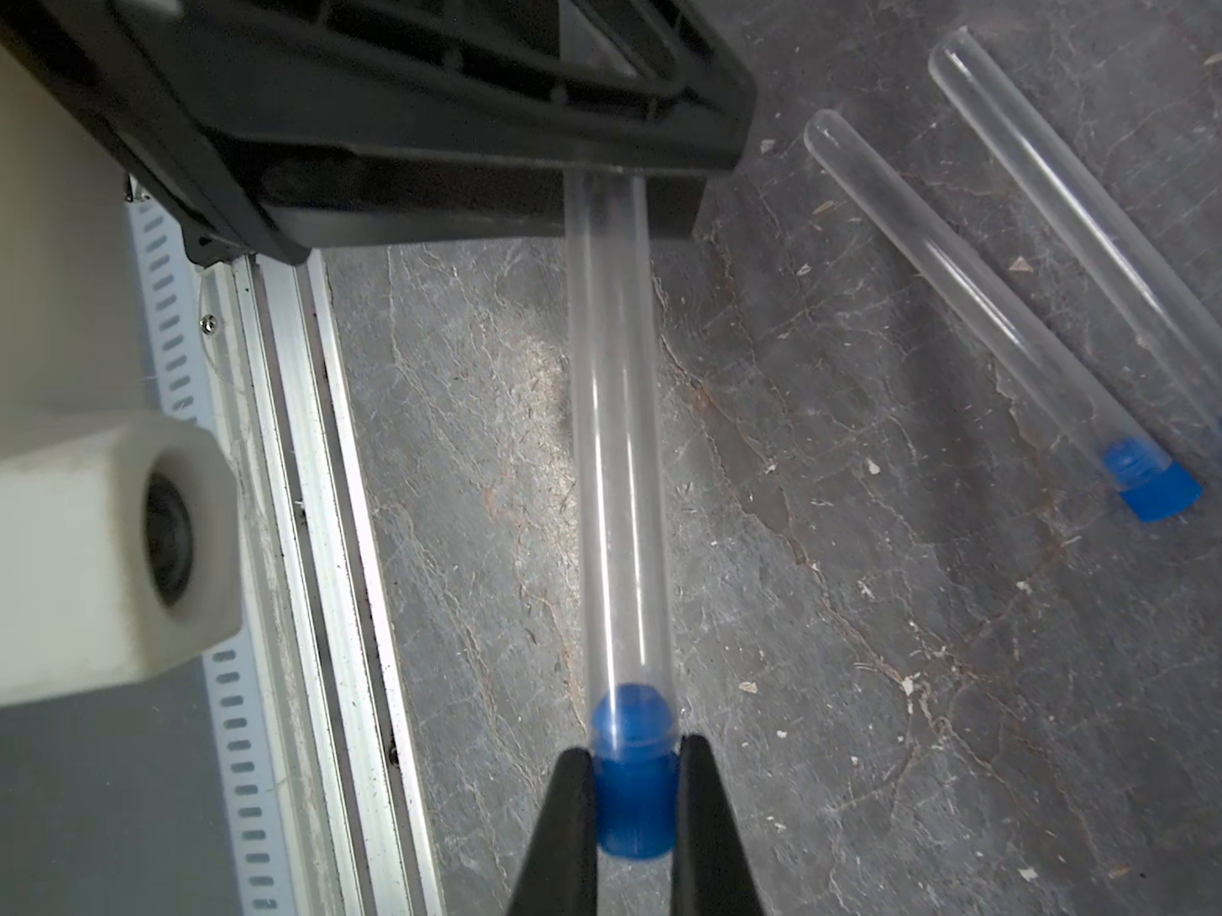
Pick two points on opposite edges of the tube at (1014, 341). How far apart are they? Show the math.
True span ≈ 16.4 cm
Opposite edges: (807, 126), (1179, 511)
Span in pixels = √((1179 − 807)² + (511 − 126)²) = 535 px
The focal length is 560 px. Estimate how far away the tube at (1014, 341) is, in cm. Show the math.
Distance from the camera = focal length × true span / span in pixels = 560 × 16.4 / 535 = 17.2 cm
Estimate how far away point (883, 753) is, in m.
0.199
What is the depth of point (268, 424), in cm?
29.3
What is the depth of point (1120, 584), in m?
0.177
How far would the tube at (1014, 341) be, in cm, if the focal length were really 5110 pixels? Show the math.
Distance from the camera = focal length × true span / span in pixels = 5110 × 16.4 / 535 = 156.6 cm
